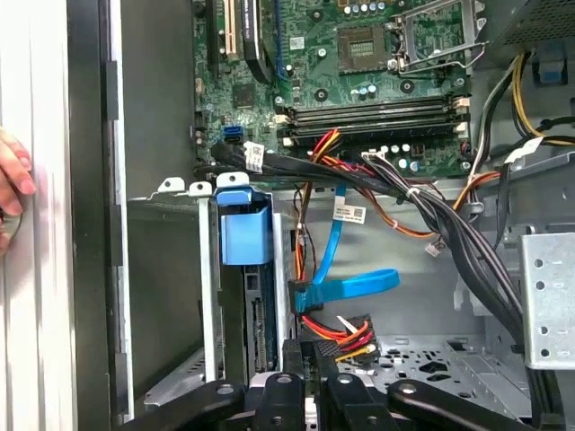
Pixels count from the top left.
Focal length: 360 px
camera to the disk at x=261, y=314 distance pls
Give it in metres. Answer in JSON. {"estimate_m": 0.187}
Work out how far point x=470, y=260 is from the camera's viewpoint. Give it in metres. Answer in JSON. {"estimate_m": 0.200}
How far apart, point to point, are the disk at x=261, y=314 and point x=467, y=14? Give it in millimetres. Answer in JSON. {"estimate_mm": 283}
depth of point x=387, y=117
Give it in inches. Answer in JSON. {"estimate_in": 11.9}
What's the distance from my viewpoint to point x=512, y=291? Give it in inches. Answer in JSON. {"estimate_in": 7.6}
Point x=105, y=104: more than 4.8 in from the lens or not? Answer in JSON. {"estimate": true}
